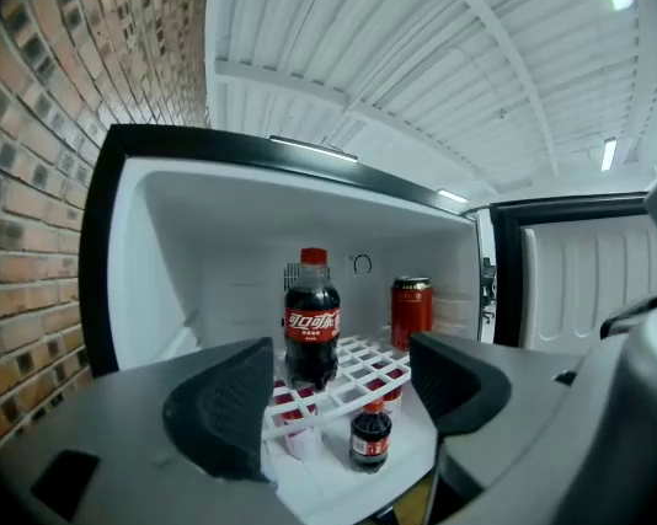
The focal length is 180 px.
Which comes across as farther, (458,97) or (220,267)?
(458,97)

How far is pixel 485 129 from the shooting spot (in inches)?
61.01

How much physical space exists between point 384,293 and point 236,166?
0.367 meters

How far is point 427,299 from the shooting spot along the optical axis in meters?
0.250

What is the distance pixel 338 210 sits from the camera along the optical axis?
153mm

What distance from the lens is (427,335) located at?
7.8cm

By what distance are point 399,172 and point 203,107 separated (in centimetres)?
298.3

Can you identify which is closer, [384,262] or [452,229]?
[452,229]

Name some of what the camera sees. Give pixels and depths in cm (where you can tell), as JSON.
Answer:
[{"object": "red can", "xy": [410, 310], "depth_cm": 25.1}, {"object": "smaller cola bottle", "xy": [370, 435]}]

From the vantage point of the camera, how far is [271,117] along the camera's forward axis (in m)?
1.695

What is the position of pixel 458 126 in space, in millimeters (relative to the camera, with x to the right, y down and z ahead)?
(1579, -1641, 1616)

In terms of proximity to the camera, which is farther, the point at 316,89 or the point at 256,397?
the point at 316,89

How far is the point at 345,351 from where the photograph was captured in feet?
0.934

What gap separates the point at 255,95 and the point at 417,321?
2218 millimetres

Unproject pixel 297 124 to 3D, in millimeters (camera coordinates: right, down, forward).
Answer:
(-387, -1627, 1852)

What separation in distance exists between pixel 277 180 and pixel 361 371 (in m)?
0.253

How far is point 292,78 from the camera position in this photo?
119.2 centimetres

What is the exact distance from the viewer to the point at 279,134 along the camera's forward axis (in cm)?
201.6
